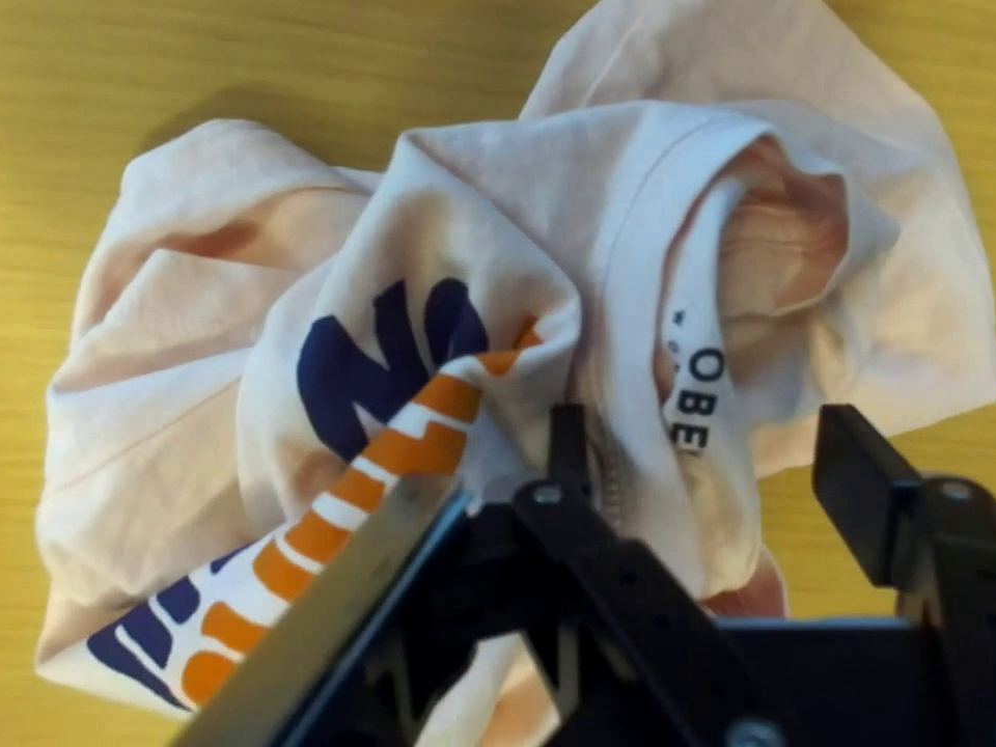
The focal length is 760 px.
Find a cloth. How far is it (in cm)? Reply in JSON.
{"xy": [676, 252], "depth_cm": 17.1}
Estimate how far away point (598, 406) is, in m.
0.174
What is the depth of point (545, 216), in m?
0.180
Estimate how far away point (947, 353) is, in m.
0.213
